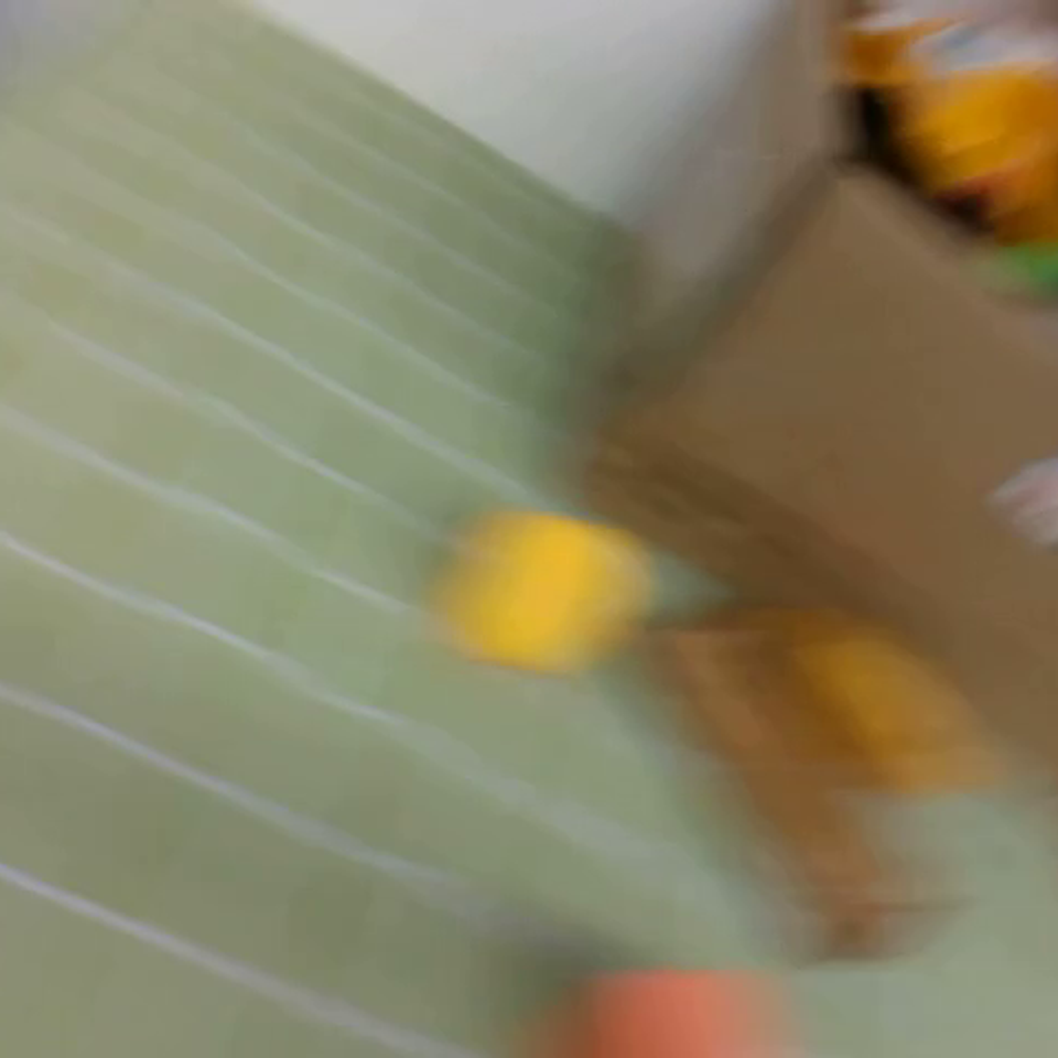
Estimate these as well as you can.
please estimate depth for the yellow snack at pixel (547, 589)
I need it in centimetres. 37.8 cm
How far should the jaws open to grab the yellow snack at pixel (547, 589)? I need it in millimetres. 46 mm
